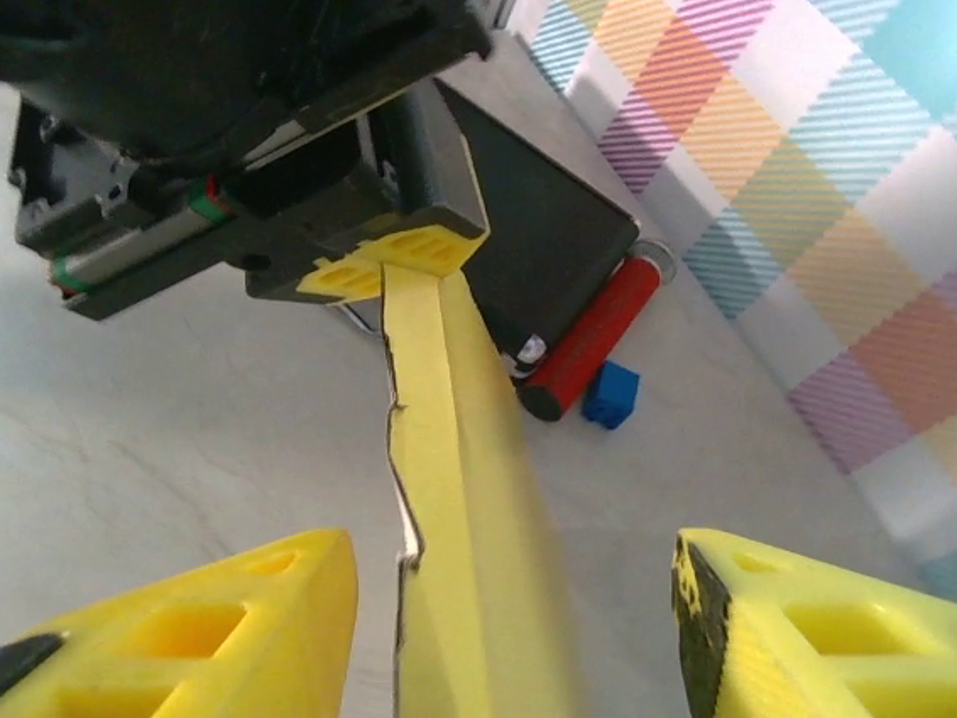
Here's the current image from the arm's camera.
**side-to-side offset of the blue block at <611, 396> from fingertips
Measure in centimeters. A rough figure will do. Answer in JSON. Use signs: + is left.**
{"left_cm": -8}

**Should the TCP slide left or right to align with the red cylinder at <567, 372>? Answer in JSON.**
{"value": "right"}

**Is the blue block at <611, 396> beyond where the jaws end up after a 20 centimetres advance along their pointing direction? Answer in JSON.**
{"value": true}

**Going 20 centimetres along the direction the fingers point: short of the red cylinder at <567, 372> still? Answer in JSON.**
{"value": true}

